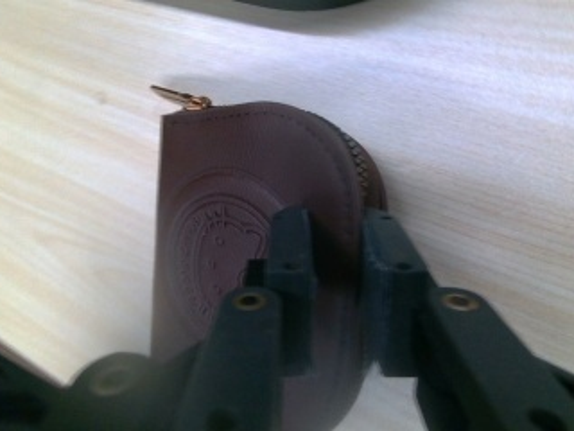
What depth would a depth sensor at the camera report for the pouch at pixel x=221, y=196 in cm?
12.1
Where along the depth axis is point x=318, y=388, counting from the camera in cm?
9.9
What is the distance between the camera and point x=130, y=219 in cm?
18.0
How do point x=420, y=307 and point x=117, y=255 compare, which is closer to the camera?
point x=420, y=307
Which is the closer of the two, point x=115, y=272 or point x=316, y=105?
point x=316, y=105
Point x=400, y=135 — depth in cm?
13.1
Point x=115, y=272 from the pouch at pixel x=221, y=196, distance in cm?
9.6
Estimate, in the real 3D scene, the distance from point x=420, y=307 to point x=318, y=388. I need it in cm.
4.1
